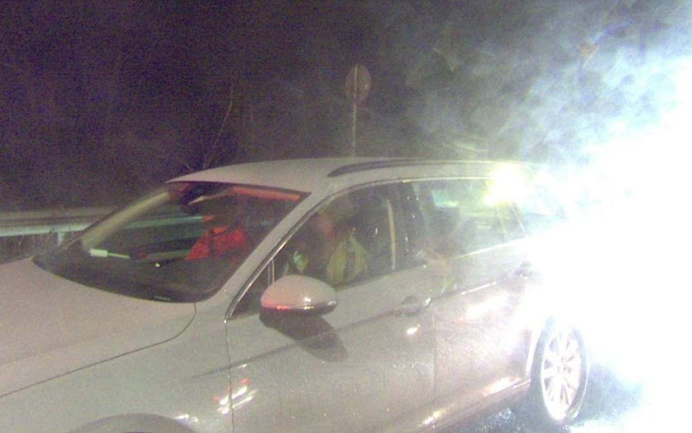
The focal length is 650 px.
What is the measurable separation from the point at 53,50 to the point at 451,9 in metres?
17.6

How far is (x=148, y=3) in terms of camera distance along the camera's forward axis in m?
15.8

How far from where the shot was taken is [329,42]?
905 inches

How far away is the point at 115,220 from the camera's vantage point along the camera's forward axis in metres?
3.42

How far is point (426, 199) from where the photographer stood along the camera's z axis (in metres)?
3.64

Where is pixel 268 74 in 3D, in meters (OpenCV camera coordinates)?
(-2.15, -3.76, 17.66)

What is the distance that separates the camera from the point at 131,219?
3.45 m

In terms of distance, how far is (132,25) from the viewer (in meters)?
15.9

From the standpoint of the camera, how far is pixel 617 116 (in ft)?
102

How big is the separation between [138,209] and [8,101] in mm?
14977

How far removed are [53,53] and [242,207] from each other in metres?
15.7

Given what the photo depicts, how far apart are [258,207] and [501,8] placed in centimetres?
2374

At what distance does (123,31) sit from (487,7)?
15327 mm

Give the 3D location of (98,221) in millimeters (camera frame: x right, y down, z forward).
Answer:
(-1329, 32, 3374)

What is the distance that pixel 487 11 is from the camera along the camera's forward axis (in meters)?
25.9

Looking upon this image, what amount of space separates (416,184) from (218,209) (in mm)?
992

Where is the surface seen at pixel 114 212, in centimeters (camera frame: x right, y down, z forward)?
(-123, -1, 334)

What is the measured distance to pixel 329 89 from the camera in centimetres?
2333
